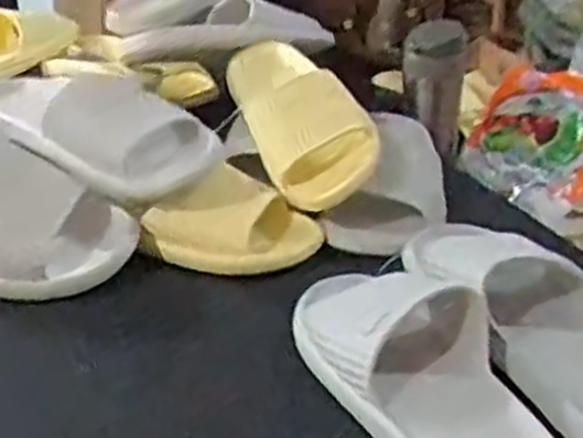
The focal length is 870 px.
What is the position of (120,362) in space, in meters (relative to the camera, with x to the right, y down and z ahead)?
(-0.140, 0.117, 0.707)

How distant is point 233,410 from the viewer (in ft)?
2.250

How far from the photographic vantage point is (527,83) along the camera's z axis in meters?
1.009

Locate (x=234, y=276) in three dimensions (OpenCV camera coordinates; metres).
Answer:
(-0.048, 0.048, 0.728)

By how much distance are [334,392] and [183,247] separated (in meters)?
0.195

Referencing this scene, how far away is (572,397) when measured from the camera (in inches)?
22.96

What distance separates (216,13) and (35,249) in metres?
0.451

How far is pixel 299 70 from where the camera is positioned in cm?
83.9

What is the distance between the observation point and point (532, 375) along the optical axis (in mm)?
600

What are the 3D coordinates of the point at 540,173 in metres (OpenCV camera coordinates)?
(0.266, -0.048, 0.960)

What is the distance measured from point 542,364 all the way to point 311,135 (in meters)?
0.299

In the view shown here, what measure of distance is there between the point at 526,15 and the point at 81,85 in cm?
167.9

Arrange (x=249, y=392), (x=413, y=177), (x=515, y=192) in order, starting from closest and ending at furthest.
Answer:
(x=249, y=392), (x=413, y=177), (x=515, y=192)

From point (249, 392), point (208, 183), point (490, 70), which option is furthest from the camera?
point (490, 70)

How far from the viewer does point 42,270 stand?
0.665m

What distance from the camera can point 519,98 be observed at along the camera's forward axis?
102.2cm

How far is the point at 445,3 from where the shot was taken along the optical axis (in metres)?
1.477

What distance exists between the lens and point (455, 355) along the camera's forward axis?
23.31 inches

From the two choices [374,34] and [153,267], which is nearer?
[153,267]

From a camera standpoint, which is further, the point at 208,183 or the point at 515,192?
the point at 515,192

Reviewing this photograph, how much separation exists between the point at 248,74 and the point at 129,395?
33.3cm

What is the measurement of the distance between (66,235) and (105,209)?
0.038 m

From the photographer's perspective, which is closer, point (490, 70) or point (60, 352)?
point (60, 352)
